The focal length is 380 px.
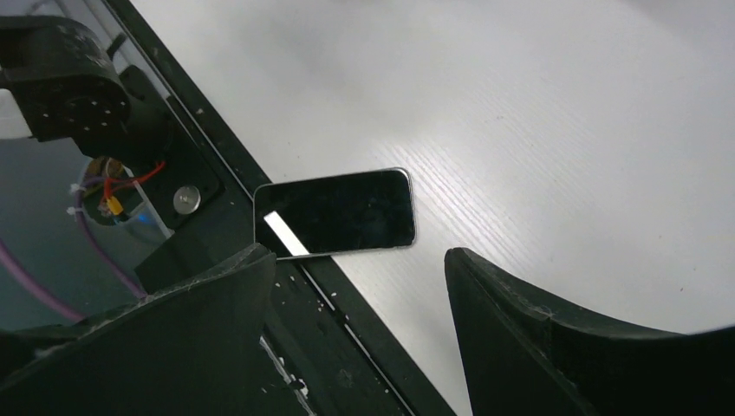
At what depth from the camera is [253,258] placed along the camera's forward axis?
123 millimetres

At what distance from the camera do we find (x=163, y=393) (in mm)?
68

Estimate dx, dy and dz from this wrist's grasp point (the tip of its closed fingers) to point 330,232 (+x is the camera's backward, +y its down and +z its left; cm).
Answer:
(-18.4, 0.5, 2.8)

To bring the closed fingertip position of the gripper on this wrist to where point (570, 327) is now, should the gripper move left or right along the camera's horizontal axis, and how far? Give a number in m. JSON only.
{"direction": "right", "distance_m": 0.041}

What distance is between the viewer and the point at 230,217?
363 mm

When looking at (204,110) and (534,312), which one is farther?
(204,110)

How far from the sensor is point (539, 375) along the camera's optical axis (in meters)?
0.071

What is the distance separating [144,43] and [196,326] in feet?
1.567

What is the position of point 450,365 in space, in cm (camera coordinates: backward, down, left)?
(-29.6, 12.6, -6.8)

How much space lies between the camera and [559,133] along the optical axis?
31.6 centimetres

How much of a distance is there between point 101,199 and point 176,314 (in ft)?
1.252

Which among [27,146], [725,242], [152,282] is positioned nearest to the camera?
[725,242]

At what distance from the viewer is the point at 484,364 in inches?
4.03

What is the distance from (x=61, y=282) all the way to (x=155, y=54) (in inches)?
10.72

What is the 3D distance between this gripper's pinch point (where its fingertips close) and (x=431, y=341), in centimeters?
18.7

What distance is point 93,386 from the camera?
54 millimetres

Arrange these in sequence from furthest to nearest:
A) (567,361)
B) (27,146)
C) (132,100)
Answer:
1. (27,146)
2. (132,100)
3. (567,361)

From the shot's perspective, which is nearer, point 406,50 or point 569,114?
point 569,114

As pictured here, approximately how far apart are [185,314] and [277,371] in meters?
0.273

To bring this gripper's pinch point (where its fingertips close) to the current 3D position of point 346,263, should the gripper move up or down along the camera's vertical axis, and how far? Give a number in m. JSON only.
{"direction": "down", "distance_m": 0.032}

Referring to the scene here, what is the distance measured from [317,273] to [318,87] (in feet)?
0.605

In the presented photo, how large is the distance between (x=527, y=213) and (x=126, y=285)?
380 millimetres

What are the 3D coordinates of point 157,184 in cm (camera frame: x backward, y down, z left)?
(-38.1, -2.3, 21.3)

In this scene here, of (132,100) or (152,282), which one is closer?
(132,100)

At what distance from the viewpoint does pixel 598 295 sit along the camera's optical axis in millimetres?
283

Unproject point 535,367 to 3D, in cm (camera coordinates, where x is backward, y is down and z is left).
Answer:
(-7.3, 3.2, -3.4)

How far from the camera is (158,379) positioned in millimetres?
66
